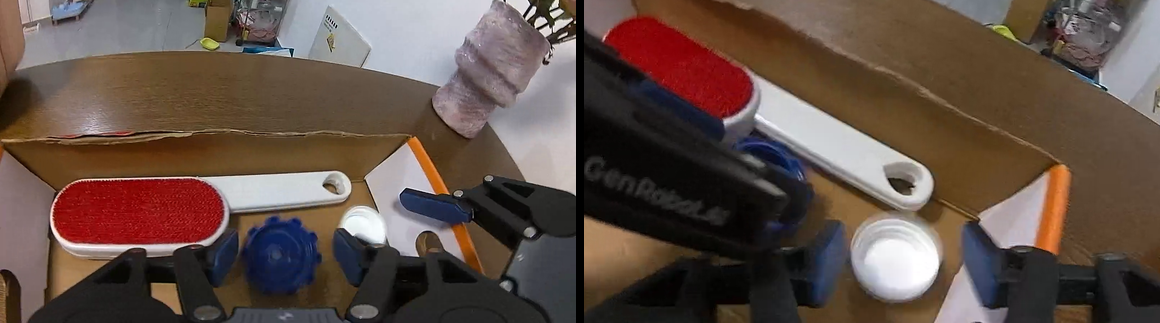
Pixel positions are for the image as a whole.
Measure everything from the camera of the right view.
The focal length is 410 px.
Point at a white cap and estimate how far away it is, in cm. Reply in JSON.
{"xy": [896, 257], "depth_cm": 18.6}
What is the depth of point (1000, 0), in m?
2.169
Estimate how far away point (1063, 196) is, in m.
0.167
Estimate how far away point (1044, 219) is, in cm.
16.2
